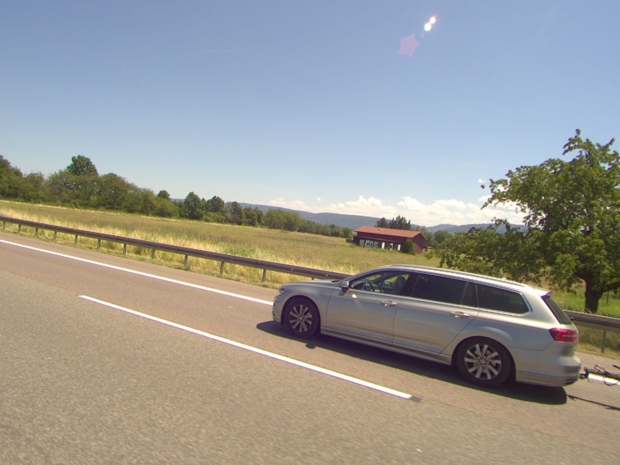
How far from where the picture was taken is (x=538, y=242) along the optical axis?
59.0 feet

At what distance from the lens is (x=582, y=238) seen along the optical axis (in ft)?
55.5

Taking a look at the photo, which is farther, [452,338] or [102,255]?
[102,255]

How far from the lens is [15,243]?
57.8 feet

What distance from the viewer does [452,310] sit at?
19.0 ft

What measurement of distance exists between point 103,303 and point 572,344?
24.0 feet

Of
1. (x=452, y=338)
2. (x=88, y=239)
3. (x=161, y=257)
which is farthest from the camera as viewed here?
(x=88, y=239)

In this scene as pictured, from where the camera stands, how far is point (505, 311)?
219 inches

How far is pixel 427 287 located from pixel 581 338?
261 cm

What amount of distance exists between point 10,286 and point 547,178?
21.8 meters

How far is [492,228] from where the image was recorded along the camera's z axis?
2326 cm

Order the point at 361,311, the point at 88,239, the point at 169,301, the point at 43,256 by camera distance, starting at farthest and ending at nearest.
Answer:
1. the point at 88,239
2. the point at 43,256
3. the point at 169,301
4. the point at 361,311

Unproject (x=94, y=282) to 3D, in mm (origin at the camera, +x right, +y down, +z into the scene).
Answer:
(-5272, 1170, 9899)

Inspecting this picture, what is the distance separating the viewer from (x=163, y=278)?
12.3 metres

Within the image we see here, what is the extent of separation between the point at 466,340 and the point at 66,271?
33.6 feet

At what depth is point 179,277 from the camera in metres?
13.3

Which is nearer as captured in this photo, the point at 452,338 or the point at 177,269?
the point at 452,338

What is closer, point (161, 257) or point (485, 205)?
point (161, 257)

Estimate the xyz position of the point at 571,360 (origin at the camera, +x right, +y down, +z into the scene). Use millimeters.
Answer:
(3105, 1464, 5060)

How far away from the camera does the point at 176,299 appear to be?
29.8ft

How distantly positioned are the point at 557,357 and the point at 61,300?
7676mm

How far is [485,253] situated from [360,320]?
15018 millimetres

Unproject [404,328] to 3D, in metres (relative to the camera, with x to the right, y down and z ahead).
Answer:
(1.34, 1.34, 6.01)
